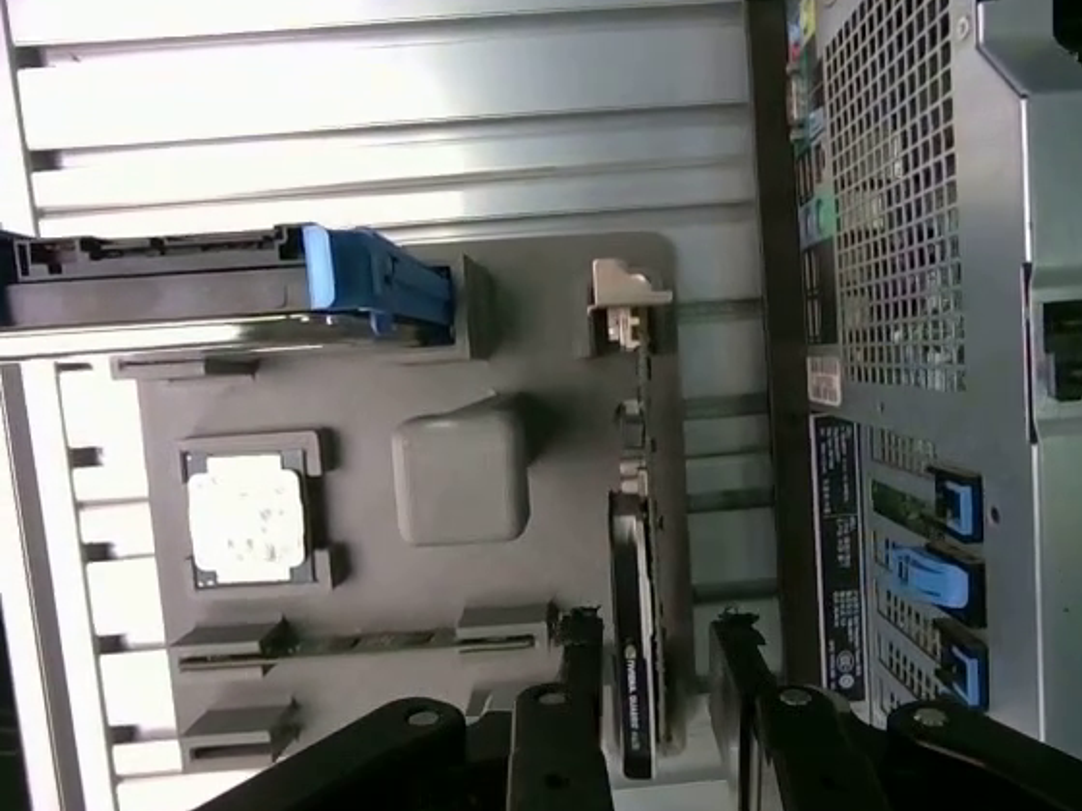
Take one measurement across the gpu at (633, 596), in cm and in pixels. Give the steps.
Actual size ≈ 9.3 cm
Endpoints: (629, 494), (642, 779)
Size in the image = √((642 - 629)² + (779 - 494)²) = 285 px
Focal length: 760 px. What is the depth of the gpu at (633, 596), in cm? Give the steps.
Depth = focal length × actual size / size in the image = 760 × 9.3 / 285 = 24.8 cm
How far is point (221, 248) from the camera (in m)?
0.155
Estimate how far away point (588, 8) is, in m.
0.298
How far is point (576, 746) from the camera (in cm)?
9.2
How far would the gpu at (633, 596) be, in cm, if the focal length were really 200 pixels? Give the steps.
Depth = focal length × actual size / size in the image = 200 × 9.3 / 285 = 6.5 cm
